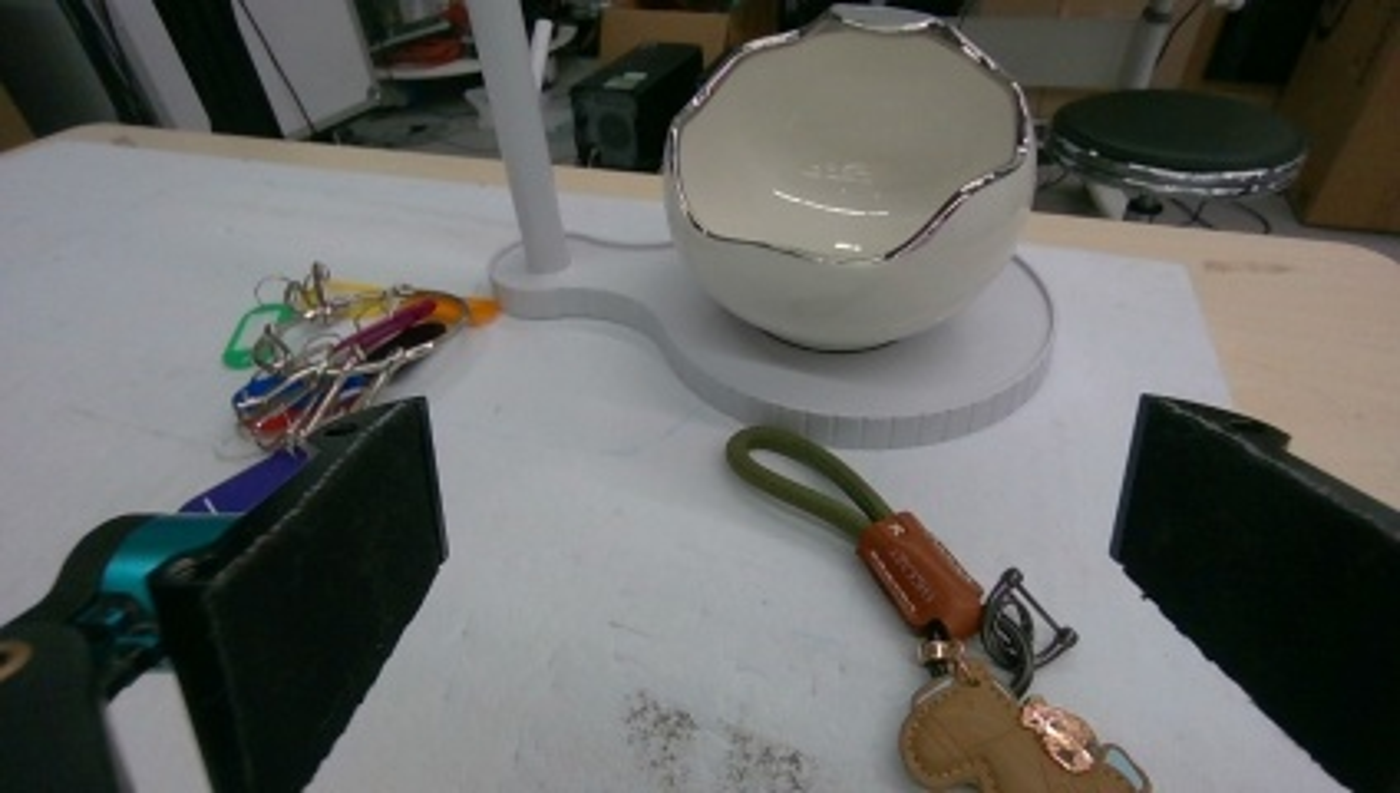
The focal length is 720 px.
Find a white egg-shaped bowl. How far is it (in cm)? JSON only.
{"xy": [850, 176], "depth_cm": 31.4}
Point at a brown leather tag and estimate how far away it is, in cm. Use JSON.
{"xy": [899, 573], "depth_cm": 20.5}
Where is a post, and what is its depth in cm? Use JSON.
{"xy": [510, 133], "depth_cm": 29.9}
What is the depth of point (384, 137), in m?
2.446
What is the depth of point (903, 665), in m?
0.196
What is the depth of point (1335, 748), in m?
0.066
